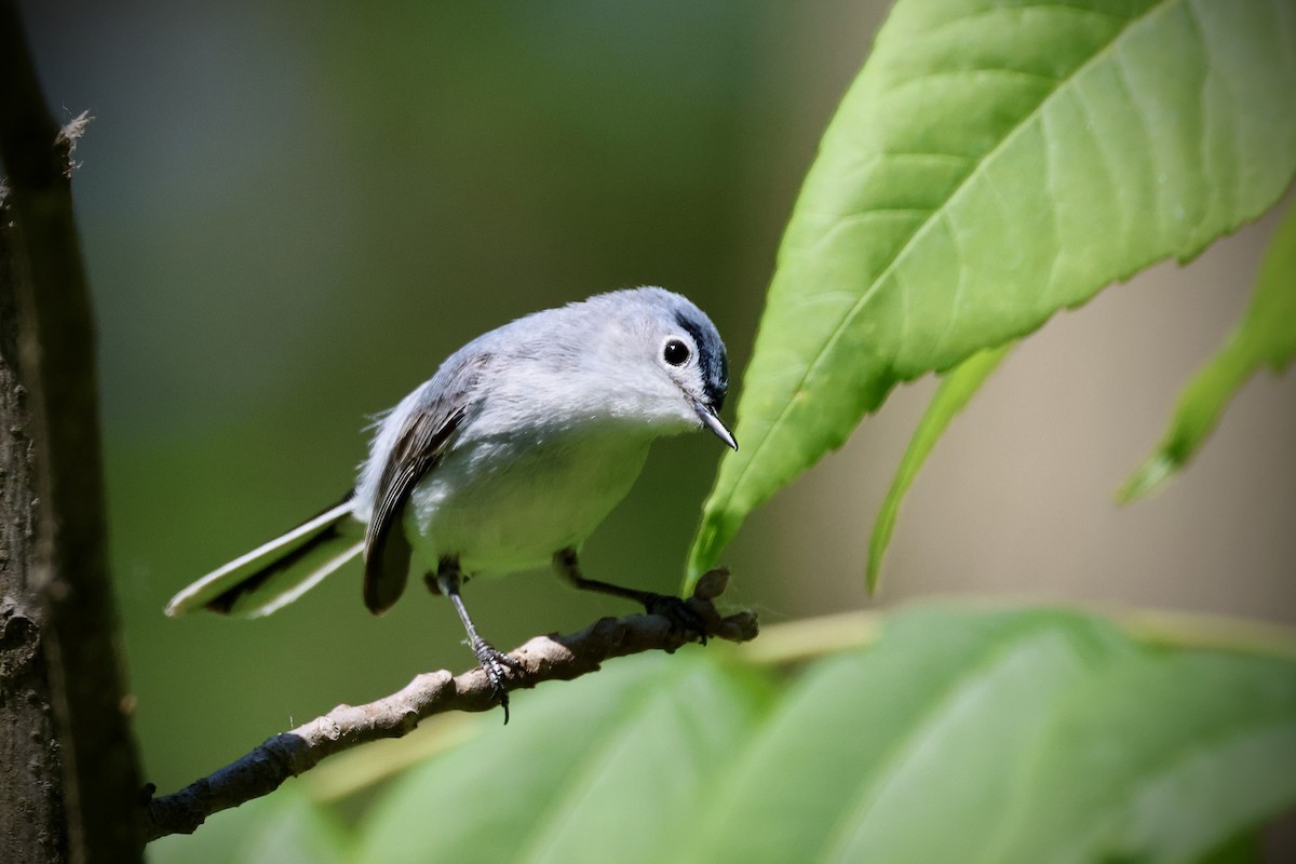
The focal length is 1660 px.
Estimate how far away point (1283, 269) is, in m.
0.21
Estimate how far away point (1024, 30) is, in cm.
20.3
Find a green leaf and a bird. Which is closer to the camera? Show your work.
Green leaf: at (926, 441), depth ≈ 21.7 cm
Bird: at (504, 461), depth ≈ 29.7 cm
Comparison: 21.7 < 29.7
Answer: green leaf
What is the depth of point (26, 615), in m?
0.18
